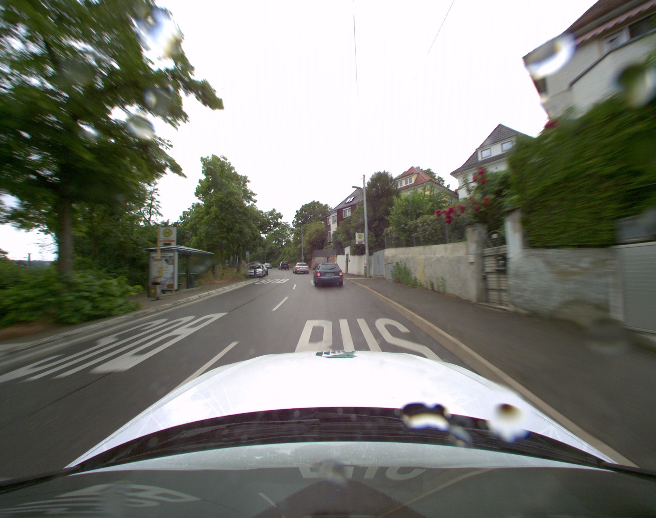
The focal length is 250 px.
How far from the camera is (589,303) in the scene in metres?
4.21

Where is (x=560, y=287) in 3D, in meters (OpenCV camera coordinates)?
(4.43, 0.58, 4.77)

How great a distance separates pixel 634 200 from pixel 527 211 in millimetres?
1845

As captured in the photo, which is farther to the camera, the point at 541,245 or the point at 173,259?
the point at 173,259

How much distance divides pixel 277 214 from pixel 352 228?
11731mm

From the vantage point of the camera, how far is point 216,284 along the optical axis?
715 inches

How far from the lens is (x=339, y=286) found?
46.2ft

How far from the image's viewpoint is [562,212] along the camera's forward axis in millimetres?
4871

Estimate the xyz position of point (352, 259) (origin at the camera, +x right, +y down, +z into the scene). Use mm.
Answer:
(2201, 222, 27107)

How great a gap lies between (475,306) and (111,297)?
434 inches

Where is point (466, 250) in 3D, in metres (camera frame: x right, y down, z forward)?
(4.30, -0.24, 7.91)

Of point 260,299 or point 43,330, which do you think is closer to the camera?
point 43,330

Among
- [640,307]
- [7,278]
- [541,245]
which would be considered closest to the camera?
[640,307]

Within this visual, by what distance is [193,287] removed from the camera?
16.5m

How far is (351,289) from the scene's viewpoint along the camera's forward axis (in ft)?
41.7

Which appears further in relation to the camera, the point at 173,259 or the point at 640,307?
the point at 173,259

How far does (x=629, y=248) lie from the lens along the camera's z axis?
143 inches

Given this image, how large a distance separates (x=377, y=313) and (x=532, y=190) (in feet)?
14.9

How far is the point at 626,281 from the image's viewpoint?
12.0ft

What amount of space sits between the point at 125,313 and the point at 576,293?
38.0ft

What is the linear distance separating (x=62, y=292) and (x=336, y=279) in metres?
10.5

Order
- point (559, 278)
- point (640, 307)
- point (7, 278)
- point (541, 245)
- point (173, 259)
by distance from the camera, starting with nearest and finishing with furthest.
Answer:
1. point (640, 307)
2. point (559, 278)
3. point (541, 245)
4. point (7, 278)
5. point (173, 259)

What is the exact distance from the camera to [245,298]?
1080 cm
